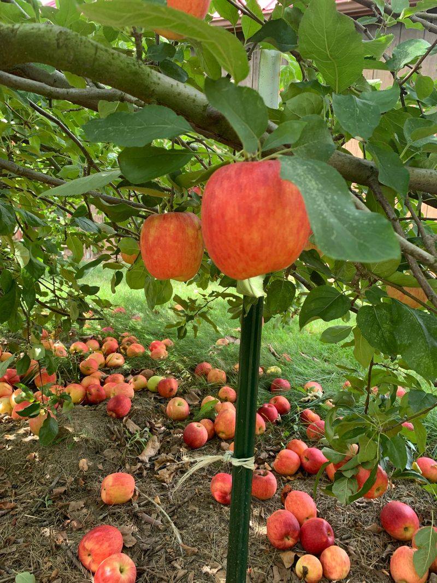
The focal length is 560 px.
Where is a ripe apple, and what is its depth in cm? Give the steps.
Position in the image: (248, 224)
Opposite edges: (244, 162), (261, 274)
Size in pixels = √((261 − 244)² + (274 − 162)²) = 113 px
Actual size ≈ 7.3 cm
Depth = focal length × actual size ÷ size in pixels = 560 × 7.3 ÷ 113 = 36.2 cm
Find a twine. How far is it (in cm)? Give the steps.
Position in the image: (214, 460)
Opposite edges: (176, 484), (254, 455)
Size in pixels = √((254 − 176)² + (484 − 455)²) = 83 px
Actual size ≈ 10.9 cm
Depth = focal length × actual size ÷ size in pixels = 560 × 10.9 ÷ 83 = 73.5 cm
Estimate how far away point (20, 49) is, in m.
0.351
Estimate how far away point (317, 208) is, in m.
0.290
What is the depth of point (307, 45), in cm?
41.5
